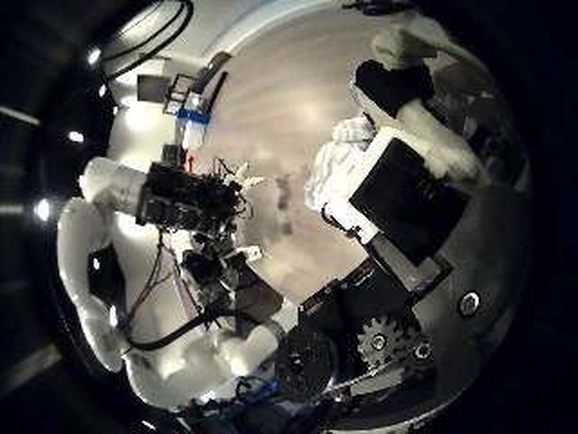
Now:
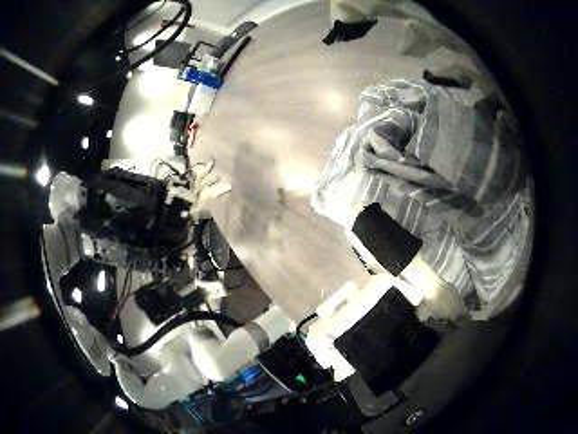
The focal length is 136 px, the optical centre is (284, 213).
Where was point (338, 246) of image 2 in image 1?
[321, 233]
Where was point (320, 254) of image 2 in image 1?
[310, 242]
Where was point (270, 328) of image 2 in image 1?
[285, 323]
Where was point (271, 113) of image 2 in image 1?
[257, 145]
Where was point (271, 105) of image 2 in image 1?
[256, 139]
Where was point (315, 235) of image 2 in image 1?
[303, 230]
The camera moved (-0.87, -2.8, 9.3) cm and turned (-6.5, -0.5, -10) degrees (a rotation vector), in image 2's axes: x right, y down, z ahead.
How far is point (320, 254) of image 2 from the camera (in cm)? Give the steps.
In image 1: (310, 242)
Lens distortion: small
With the camera's turn undone = (310, 242) rotated by (6.5, 0.5, 10) degrees = (307, 230)
Shift in y = 230 − 254 = -24 px
Pixels from centre = 230 − 213 = 17 px
Depth = (focal length × move down − pixels from centre × move ahead) / shift = (136 × (-2.8) − 17 × 9.3) / (-24) = (-380.8 − 158.1) / (-24) = -538.9 / (-24) = 22.5 cm
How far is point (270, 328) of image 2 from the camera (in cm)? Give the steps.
In image 1: (285, 323)
Lens distortion: too large to triangulate
Depth by eye ≈ 32.0 cm
